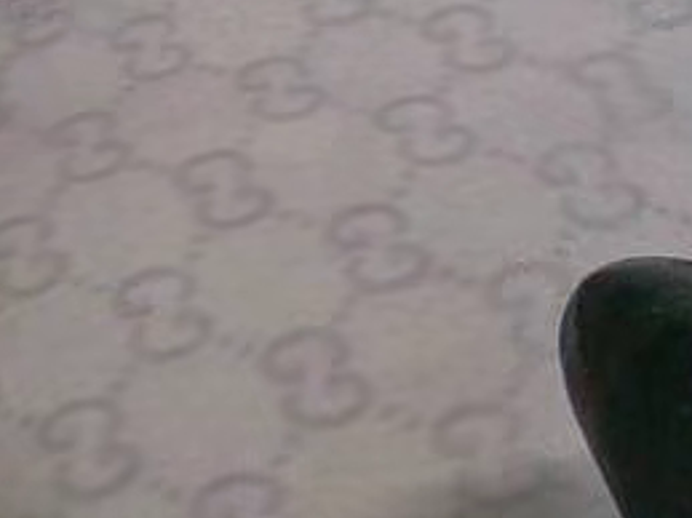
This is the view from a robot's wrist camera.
Query: i need the depth for the point at <236, 22>
Use inches.
Result: 7.8 inches
Query: 3 inches — is the fabric at <321, 268> closer than that to the camera?
Result: no
Query: If I'm looking through this camera, how far away is the point at <450, 113>, in inches?
Result: 7.4 inches
Query: Is the distance from the camera to the point at <471, 70> smaller than the distance from the camera to the point at <41, 353>?
Result: no
Query: Which is the closer of the two, the point at <671, 295> or the point at <129, 353>?
Result: the point at <671, 295>
Query: Depth to the point at <682, 513>, please. Use inches.
Result: 3.4 inches
Query: Calculate the distance from the point at <129, 353> to the point at <450, 113>. Use inches.
Result: 2.7 inches
